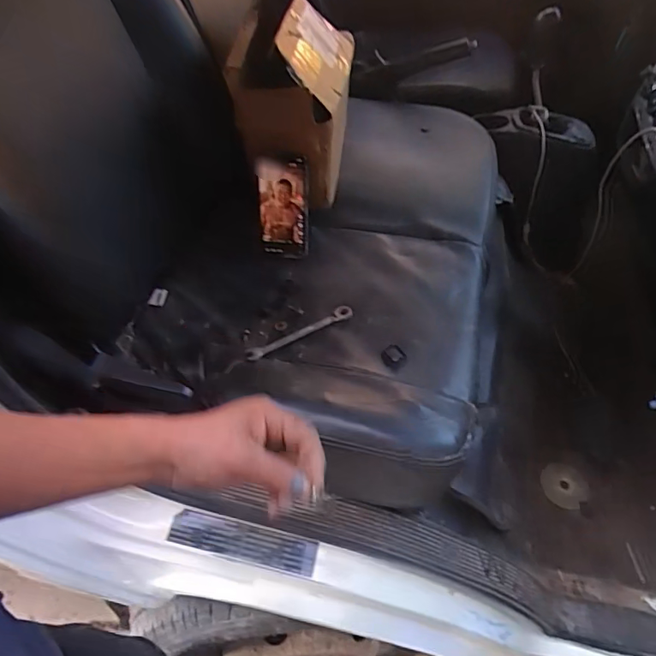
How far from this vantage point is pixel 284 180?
0.738m

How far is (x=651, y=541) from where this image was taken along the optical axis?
33.47 inches

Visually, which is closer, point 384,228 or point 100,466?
point 100,466

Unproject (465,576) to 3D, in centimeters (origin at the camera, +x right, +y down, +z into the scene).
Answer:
(18.9, 34.2, 67.1)

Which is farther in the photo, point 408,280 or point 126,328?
point 408,280

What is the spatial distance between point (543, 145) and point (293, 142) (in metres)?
0.595

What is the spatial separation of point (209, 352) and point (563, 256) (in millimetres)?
816

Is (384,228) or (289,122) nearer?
(289,122)

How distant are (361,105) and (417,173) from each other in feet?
0.896

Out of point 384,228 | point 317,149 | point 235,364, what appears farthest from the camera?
point 384,228

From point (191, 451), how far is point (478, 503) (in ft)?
1.517

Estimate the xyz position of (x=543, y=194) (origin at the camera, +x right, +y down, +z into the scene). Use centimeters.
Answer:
(46.6, -28.8, 105.3)

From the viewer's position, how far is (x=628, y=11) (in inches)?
39.98

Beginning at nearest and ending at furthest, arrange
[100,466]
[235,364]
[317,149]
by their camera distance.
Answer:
[100,466], [235,364], [317,149]

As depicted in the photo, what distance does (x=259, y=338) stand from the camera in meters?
0.677

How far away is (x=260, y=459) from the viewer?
418mm

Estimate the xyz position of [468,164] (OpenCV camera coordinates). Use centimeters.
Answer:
(26.5, -31.0, 92.1)

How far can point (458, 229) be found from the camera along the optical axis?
804 mm

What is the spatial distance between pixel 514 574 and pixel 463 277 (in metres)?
0.447

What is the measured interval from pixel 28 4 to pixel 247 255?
43.7 cm

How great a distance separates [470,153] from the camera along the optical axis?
0.942 meters

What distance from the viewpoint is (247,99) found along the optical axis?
67.6 centimetres

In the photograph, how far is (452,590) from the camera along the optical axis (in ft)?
2.221
